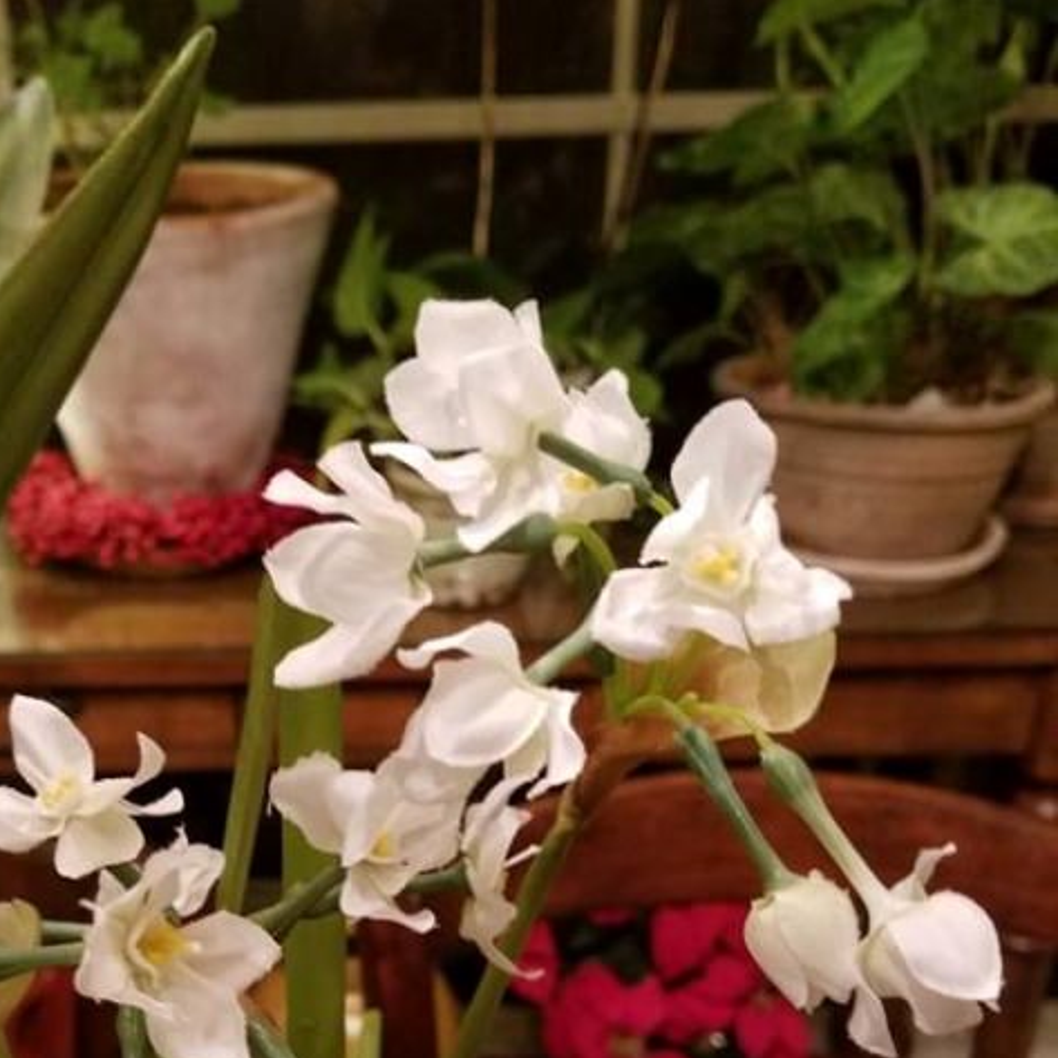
Prompt: I'm wondering how far the spot at x=173, y=285 is from the terracotta flower pot at x=202, y=336.
Response: About 0.04 metres

Prompt: depth from camera for the terracotta flower pot at x=202, y=336
Response: About 1.64 metres

Prompt: Does the spot at x=971, y=558 sit beyond the 0.7 metres mark from the camera?
Response: Yep

